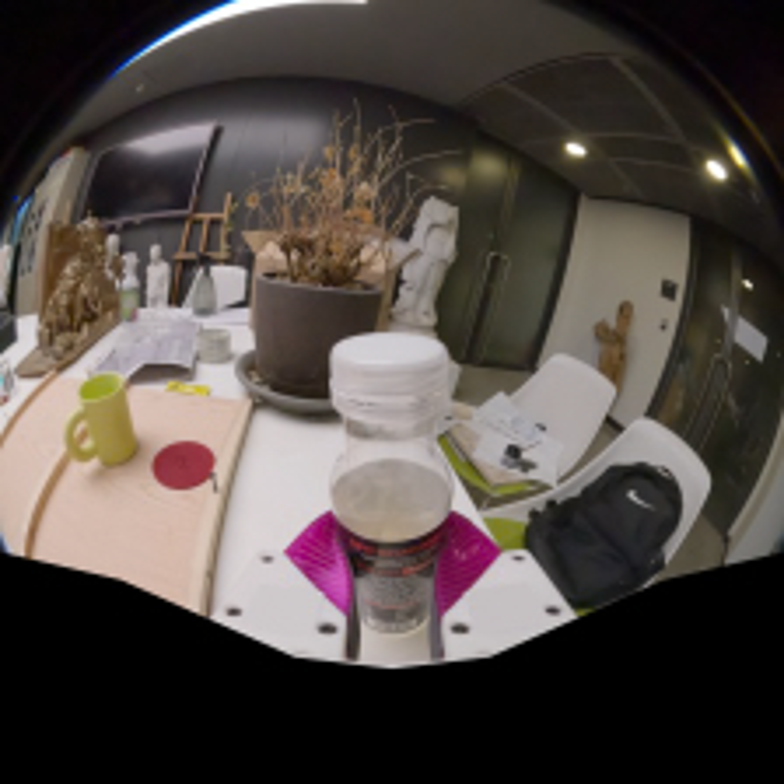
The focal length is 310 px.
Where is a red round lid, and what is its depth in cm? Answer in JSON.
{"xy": [176, 467], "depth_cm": 29.5}
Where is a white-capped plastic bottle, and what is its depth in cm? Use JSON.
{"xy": [393, 484], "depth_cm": 9.3}
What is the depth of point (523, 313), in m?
3.406
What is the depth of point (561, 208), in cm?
288.9
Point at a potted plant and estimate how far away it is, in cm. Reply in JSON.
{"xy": [337, 218], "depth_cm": 47.9}
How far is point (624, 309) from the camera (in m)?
2.382
